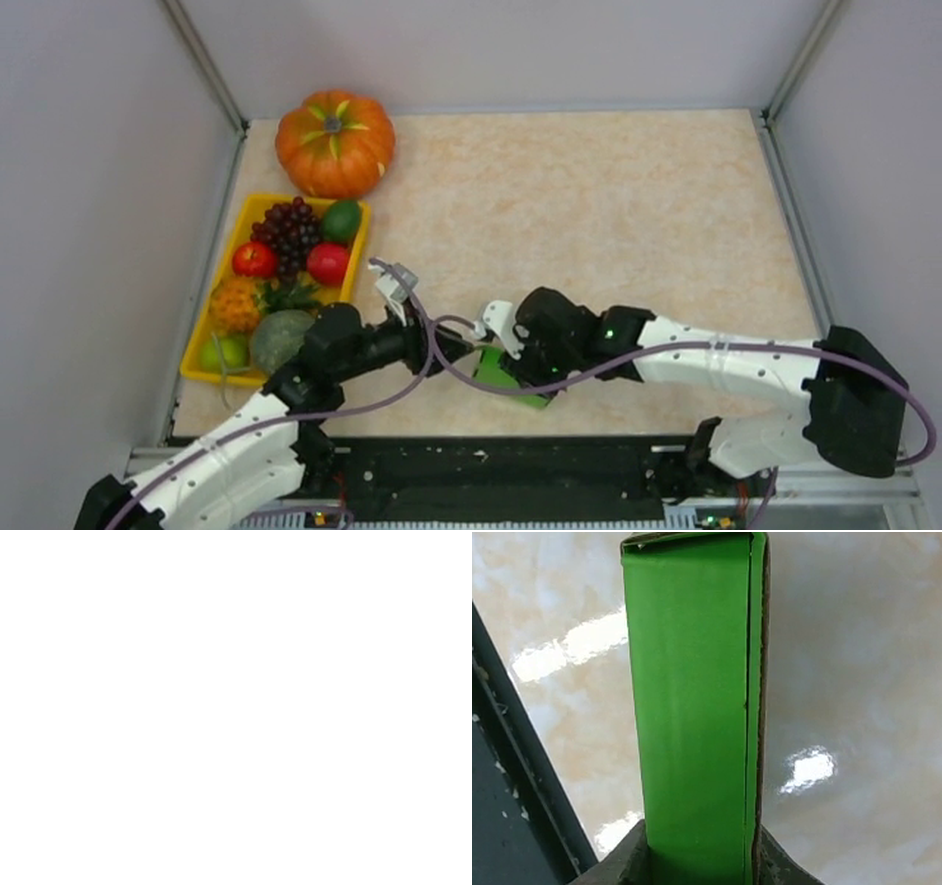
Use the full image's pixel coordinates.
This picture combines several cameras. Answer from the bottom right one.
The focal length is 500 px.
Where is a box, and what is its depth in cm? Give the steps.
Position in the image: (693, 710)
Endpoints: (641, 765), (761, 759)
Size in the image = √((761 - 641)² + (765 - 759)²) = 120 px
Actual size ≈ 2.6 cm
Depth = focal length × actual size / size in the image = 500 × 2.6 / 120 = 10.8 cm
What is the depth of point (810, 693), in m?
0.20
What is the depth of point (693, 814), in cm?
11.2
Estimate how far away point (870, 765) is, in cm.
20.5
